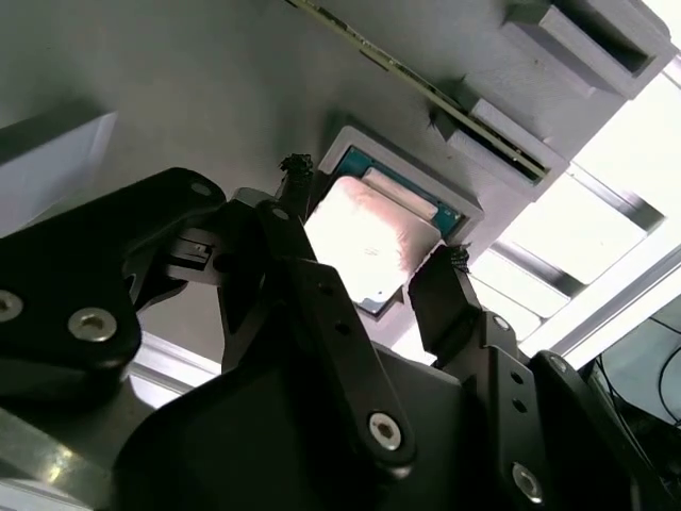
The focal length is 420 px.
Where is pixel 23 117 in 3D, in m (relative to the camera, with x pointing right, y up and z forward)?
(-0.110, 0.048, 0.146)

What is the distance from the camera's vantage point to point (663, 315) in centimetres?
105.5

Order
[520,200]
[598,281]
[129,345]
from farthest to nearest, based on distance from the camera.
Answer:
[598,281], [520,200], [129,345]

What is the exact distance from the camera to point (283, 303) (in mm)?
89

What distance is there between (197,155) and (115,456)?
116 mm

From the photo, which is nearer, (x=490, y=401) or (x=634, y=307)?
(x=490, y=401)

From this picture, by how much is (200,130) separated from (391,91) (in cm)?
6.7

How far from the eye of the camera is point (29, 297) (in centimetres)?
6.1

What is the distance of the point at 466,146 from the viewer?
12.3 centimetres

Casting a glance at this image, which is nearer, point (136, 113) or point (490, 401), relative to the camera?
point (490, 401)

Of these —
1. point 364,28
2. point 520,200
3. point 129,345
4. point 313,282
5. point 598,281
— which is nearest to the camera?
point 129,345

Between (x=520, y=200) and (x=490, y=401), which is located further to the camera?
(x=520, y=200)

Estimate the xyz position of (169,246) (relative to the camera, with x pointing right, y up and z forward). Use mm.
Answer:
(-38, 2, 96)

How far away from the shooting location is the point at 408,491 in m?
0.061

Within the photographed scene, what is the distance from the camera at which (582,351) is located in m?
0.203

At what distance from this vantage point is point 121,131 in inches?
5.81

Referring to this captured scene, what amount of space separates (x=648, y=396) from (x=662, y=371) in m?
0.115

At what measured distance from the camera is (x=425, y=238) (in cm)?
15.0

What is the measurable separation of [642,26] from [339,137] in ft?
0.274

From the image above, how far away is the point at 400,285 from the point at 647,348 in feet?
4.159

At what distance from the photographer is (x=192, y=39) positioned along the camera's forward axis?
0.131 meters

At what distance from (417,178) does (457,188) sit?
0.017 meters

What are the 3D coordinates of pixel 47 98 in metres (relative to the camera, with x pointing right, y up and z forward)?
(-0.099, 0.053, 0.143)
